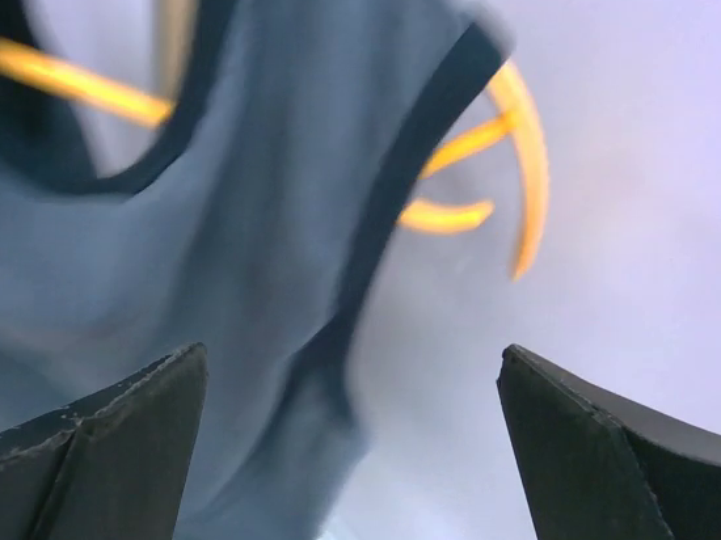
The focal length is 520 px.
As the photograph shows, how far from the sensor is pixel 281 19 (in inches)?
5.17

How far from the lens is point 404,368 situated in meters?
0.329

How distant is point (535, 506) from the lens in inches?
4.64

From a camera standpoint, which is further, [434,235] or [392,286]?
[392,286]

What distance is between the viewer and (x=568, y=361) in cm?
23.8

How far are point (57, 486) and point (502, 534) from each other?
317 mm

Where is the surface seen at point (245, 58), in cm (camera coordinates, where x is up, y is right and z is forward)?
(5.5, -3.0, 13.6)

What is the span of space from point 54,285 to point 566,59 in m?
0.194

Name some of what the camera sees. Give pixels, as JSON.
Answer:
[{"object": "orange hanger", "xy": [526, 142]}]

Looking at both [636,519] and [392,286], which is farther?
[392,286]

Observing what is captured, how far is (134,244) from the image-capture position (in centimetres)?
16.1

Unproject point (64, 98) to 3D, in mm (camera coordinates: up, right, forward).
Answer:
(60, -103, 178)

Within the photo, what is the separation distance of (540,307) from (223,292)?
0.468 ft

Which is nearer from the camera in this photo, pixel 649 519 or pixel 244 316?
pixel 649 519

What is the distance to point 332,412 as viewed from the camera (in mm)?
269

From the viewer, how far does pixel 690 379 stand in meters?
0.201

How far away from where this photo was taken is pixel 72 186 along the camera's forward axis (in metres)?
0.177
